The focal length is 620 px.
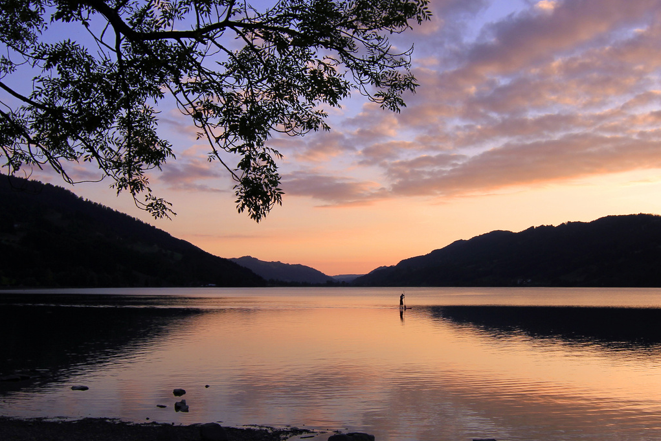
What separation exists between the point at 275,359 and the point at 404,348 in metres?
14.8

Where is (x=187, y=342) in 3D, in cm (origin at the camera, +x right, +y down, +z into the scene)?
(-1498, 1293, 6725)

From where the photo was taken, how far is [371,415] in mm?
30396

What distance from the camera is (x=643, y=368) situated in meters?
47.1

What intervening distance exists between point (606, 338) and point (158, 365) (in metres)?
50.6

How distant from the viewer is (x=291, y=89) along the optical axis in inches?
549

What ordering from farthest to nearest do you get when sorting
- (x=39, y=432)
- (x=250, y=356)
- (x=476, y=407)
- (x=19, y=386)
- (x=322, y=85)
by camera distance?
(x=250, y=356) → (x=19, y=386) → (x=476, y=407) → (x=39, y=432) → (x=322, y=85)

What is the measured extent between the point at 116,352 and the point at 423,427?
3818cm

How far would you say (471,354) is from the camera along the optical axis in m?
56.4

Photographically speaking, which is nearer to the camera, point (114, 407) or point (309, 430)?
point (309, 430)

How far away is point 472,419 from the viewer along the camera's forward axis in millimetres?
29219

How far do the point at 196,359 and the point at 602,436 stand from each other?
118 ft

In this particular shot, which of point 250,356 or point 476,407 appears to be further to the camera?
point 250,356

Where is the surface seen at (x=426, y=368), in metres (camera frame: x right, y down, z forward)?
(7.38, 11.35, 47.35)

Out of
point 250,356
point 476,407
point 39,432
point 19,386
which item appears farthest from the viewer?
point 250,356

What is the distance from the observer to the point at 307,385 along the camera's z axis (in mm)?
39689

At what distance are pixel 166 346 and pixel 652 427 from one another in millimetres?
47771

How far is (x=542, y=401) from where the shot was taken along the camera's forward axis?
34.0 meters

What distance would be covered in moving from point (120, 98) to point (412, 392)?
90.2 ft

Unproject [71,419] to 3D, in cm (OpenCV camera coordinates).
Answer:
(-1149, 890, 2883)

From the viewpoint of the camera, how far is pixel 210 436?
24219mm

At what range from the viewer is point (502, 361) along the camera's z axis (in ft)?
169

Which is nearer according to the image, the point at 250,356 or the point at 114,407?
the point at 114,407
